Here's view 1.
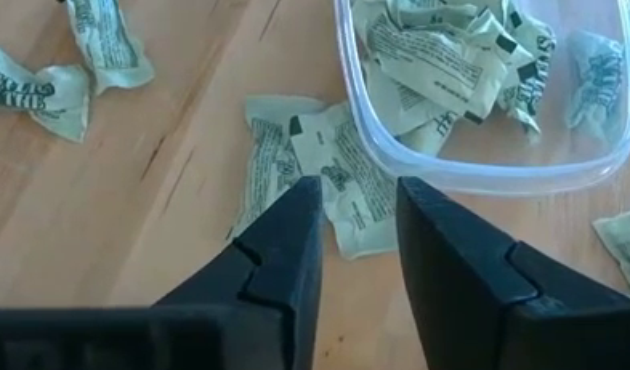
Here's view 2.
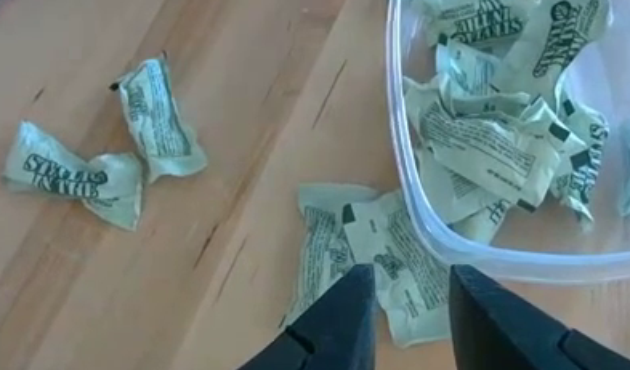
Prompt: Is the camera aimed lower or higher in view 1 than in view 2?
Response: Lower.

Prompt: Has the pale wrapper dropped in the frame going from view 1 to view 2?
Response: Yes.

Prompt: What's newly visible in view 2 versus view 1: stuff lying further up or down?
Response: Up.

